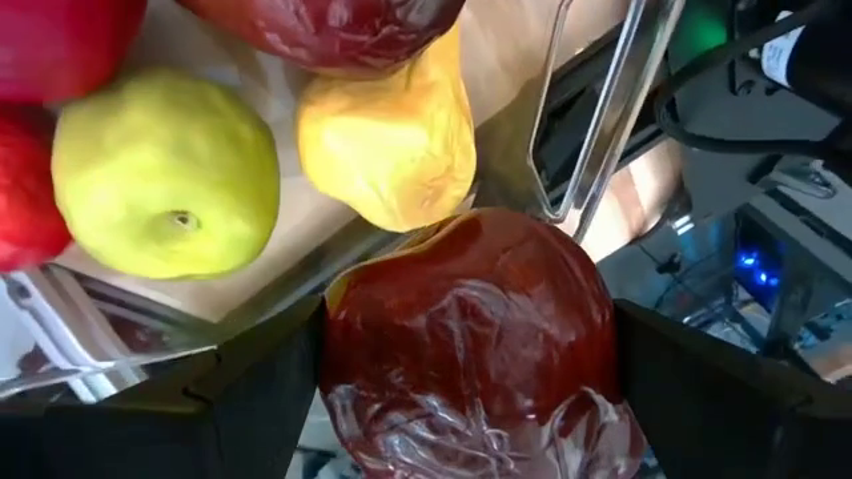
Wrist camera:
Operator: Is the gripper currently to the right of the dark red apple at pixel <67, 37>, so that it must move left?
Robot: yes
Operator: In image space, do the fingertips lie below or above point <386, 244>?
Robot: below
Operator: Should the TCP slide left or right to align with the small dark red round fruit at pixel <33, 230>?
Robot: left
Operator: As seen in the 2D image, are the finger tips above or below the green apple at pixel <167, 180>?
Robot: below
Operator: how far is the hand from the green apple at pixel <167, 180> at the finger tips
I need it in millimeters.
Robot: 100mm
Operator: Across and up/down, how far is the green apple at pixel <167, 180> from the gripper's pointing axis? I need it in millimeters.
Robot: left: 90mm; up: 27mm
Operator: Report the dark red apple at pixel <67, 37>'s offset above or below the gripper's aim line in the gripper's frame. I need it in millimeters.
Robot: up: 66mm
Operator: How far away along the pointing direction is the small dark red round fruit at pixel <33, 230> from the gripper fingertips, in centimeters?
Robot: 4.3cm
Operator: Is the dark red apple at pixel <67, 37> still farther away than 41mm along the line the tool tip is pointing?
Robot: no
